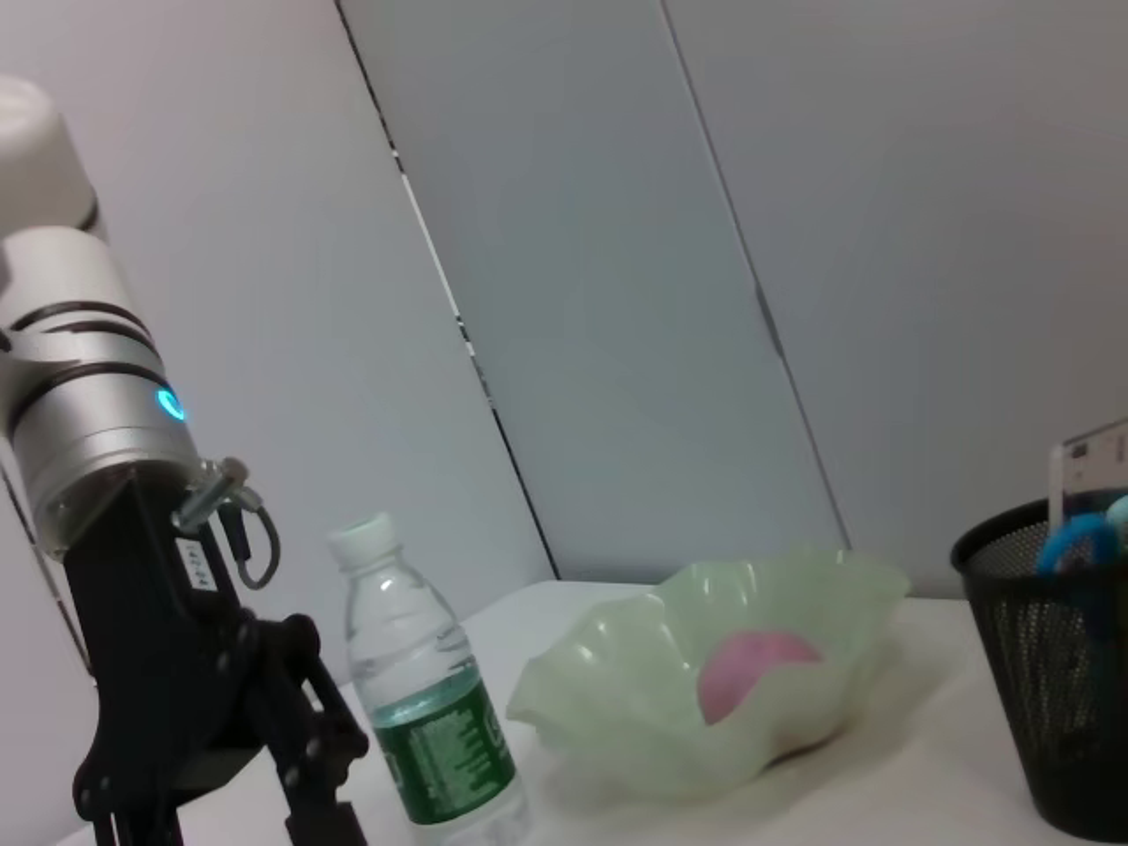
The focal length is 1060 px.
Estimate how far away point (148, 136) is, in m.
0.878
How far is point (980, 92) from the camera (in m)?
0.509
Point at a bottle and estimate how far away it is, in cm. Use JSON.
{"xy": [425, 723], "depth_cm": 51.6}
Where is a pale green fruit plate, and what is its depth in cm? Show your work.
Pixel: (732, 677)
Edges: (549, 745), (901, 596)
Size in pixels = √((901 - 549)² + (745 - 596)²) = 382 px
Real size ≈ 19.0 cm
Distance from the camera = focal length × real size / size in pixels = 1060 × 19.0 / 382 = 52.7 cm
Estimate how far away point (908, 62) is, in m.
0.535
